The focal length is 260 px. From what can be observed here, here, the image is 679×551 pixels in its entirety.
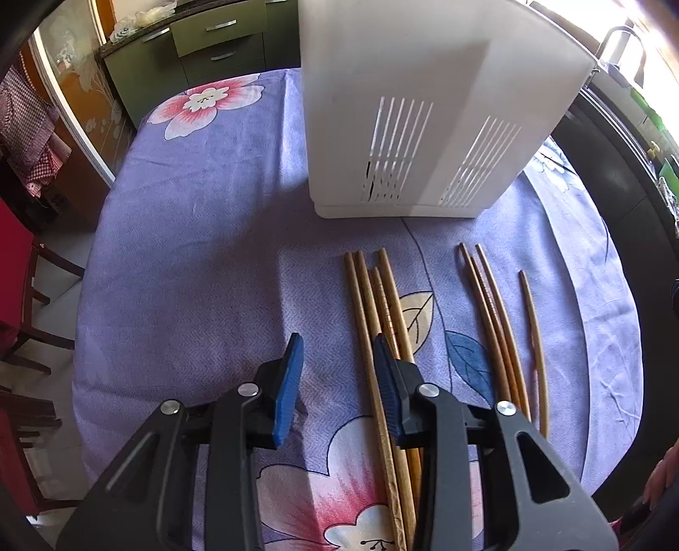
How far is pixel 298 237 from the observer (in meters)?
0.168

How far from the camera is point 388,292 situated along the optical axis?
0.512 ft

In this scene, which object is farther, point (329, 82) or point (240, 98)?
point (240, 98)

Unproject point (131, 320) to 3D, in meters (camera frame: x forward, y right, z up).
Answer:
(0.140, -0.144, -0.030)

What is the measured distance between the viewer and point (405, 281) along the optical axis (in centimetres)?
16.2

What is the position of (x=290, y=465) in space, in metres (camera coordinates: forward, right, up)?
(0.115, -0.026, -0.103)

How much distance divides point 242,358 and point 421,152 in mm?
148

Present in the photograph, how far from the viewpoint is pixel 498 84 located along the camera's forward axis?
0.236 feet

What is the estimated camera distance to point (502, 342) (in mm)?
145

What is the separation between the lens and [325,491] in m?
0.110

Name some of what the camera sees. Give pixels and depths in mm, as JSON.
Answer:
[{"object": "white slotted utensil holder", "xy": [425, 106], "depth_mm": 90}]

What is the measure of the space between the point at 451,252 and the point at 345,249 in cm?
7.5

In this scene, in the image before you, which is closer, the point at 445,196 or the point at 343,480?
the point at 343,480

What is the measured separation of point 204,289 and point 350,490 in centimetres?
15.1

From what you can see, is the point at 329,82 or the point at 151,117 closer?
the point at 329,82

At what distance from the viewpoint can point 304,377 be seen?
13.5 cm

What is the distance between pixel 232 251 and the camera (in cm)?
16.3

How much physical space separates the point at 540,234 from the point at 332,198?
189 millimetres
